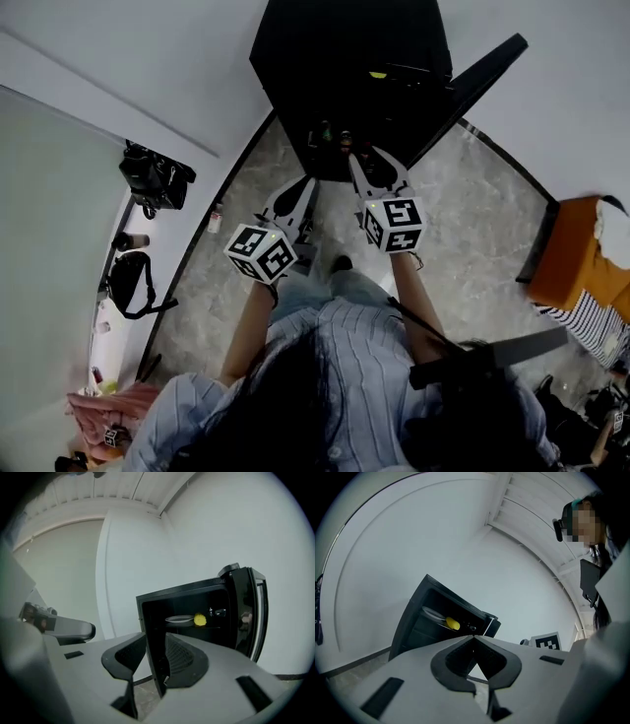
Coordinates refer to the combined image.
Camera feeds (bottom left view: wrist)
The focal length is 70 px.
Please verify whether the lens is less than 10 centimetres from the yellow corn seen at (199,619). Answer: nope
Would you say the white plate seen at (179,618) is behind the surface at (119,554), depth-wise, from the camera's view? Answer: nope
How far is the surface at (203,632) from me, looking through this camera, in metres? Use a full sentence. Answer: Relative to the camera, the surface at (203,632) sits at a depth of 0.439 metres.
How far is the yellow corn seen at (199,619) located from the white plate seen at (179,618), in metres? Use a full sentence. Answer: The white plate seen at (179,618) lies at a distance from the yellow corn seen at (199,619) of about 0.153 metres.
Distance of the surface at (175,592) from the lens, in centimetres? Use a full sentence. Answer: The camera is separated from the surface at (175,592) by 23.7 centimetres.
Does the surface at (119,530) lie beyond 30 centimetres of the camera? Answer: yep
